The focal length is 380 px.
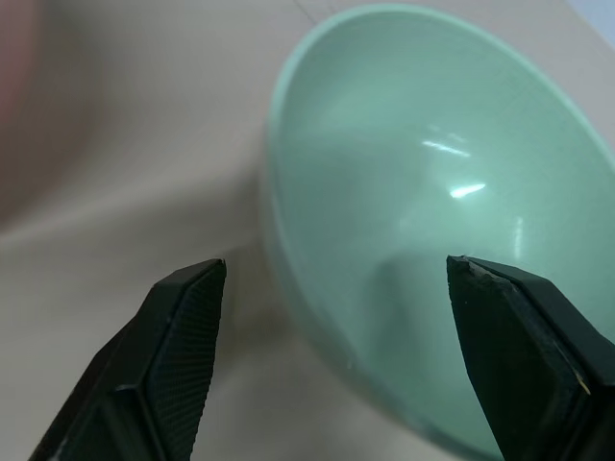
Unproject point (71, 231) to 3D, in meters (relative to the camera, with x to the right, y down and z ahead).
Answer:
(-0.062, 0.000, 0.102)

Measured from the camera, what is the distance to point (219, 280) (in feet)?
0.310

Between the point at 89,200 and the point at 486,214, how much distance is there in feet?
0.486

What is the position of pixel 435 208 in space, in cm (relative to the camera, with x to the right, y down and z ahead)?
(5.4, -0.9, 15.2)

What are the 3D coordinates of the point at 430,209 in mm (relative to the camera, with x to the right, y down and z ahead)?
(51, -8, 151)

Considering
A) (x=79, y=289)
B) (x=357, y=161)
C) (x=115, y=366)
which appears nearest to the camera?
(x=115, y=366)

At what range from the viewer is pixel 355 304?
0.116 metres

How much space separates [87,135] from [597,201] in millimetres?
188

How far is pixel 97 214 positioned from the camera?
0.349ft

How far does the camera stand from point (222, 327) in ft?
0.318

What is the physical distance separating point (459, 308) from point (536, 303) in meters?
0.028

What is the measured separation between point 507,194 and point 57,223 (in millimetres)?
166

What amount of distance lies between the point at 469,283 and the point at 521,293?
1.8 centimetres

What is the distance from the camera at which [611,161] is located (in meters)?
0.150

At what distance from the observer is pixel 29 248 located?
98 mm

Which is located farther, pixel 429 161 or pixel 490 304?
pixel 429 161

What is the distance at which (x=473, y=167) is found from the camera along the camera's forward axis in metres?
0.160

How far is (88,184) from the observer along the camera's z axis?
11.0 cm

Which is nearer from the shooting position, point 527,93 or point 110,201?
point 110,201

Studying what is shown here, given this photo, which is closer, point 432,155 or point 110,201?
point 110,201

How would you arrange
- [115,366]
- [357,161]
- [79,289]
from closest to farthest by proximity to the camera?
[115,366], [79,289], [357,161]

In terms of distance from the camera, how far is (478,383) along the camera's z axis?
8.3cm

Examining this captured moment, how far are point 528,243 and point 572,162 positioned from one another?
3.7cm
